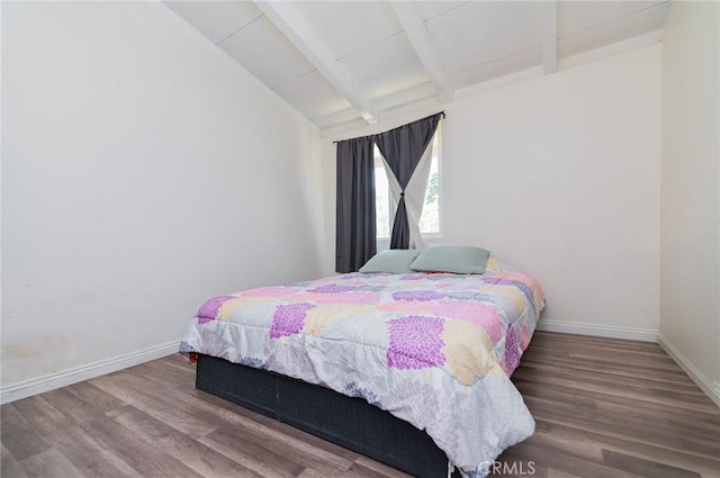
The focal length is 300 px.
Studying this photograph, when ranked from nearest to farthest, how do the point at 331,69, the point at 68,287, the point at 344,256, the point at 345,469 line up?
the point at 345,469, the point at 68,287, the point at 331,69, the point at 344,256

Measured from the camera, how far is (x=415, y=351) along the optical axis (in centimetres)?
103

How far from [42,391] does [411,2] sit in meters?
3.65

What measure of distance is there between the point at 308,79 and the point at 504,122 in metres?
2.12

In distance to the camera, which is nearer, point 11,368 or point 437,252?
point 11,368

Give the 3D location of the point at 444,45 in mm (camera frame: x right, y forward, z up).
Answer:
(773, 2766, 1761)

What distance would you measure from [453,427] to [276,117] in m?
3.64

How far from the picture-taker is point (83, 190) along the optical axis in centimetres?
206

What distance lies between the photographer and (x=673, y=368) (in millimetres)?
1896

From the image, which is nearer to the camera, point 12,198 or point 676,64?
point 12,198

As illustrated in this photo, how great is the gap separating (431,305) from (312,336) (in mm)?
578

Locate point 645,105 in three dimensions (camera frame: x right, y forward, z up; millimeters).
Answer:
(2264, 2412, 1063)

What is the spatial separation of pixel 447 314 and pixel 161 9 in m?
3.34

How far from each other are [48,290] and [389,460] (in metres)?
2.25

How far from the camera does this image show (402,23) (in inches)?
96.2

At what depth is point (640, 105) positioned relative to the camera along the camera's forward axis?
2426 millimetres

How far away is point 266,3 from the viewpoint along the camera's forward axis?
2.37 meters

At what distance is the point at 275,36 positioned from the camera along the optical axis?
112 inches

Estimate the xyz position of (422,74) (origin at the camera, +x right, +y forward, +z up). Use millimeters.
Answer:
(661, 3217, 1739)

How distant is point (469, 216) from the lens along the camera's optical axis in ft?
10.2

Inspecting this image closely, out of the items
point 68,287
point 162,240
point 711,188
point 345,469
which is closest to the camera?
point 345,469

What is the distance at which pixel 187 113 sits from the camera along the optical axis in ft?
8.91

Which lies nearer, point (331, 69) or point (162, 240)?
point (162, 240)
